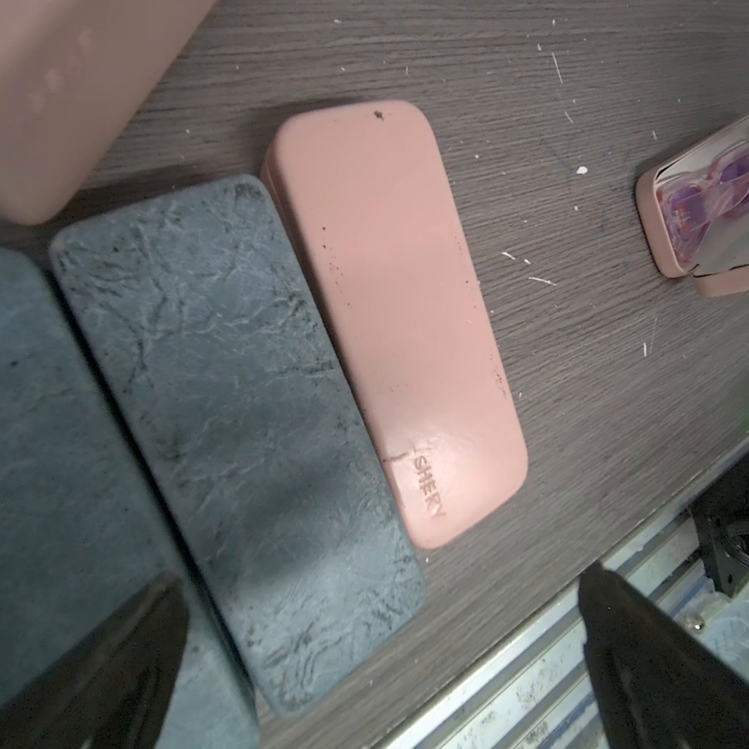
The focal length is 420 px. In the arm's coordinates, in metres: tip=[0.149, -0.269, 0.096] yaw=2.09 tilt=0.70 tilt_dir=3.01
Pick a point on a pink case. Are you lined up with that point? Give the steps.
Pink case: at (356, 180)
Where the gripper would land if lowered straight down: (312, 537)
Error right in the picture ~ 0.015 m
Error up in the picture ~ 0.116 m
Picture right, in the arm's axes = (cos(yaw), sin(yaw)) = (cos(2.09), sin(2.09)) = (-0.496, 0.868)
Picture up, in the arm's axes = (-sin(yaw), cos(yaw)) = (-0.868, -0.496)
Move = error right * picture right + error up * picture up = 0.015 * (-0.496, 0.868) + 0.116 * (-0.868, -0.496) = (-0.108, -0.045) m
Goal = tip + move = (0.149, -0.269) + (-0.108, -0.045) = (0.041, -0.314) m
Distance to move = sqrt((-0.108)**2 + (-0.045)**2) = 0.117 m
Lined up (within 0.02 m)? 0.117 >= 0.02, so no
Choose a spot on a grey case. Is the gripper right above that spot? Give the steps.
Grey case: at (181, 279)
Where the gripper would land if lowered straight down: (312, 537)
Error right in the picture ~ -0.041 m
Error up in the picture ~ 0.075 m
Picture right, in the arm's axes = (cos(yaw), sin(yaw)) = (cos(2.09), sin(2.09)) = (-0.496, 0.868)
Picture up, in the arm's axes = (-sin(yaw), cos(yaw)) = (-0.868, -0.496)
Move = error right * picture right + error up * picture up = -0.041 * (-0.496, 0.868) + 0.075 * (-0.868, -0.496) = (-0.045, -0.073) m
Goal = tip + move = (0.149, -0.269) + (-0.045, -0.073) = (0.104, -0.342) m
Distance to move = sqrt((-0.045)**2 + (-0.073)**2) = 0.086 m
Lined up (within 0.02 m)? 0.086 >= 0.02, so no
